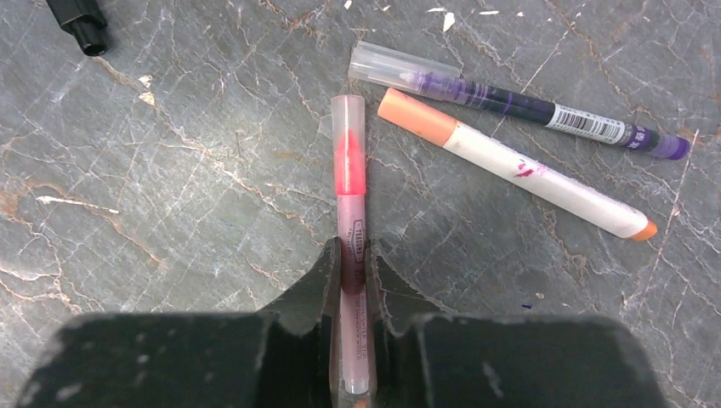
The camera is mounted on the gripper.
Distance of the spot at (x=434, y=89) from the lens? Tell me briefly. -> Its depth is about 15 centimetres.
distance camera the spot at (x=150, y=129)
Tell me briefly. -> Looks like 15 centimetres.
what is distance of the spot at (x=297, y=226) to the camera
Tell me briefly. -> 15 centimetres, roughly.
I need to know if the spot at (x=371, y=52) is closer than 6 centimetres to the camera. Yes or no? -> No.
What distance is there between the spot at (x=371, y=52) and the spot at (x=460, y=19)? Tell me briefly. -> About 4 centimetres apart.
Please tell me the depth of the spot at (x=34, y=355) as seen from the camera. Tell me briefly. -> I'd say 15 centimetres.
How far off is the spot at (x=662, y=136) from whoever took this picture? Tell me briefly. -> The camera is 15 centimetres from the spot at (x=662, y=136).
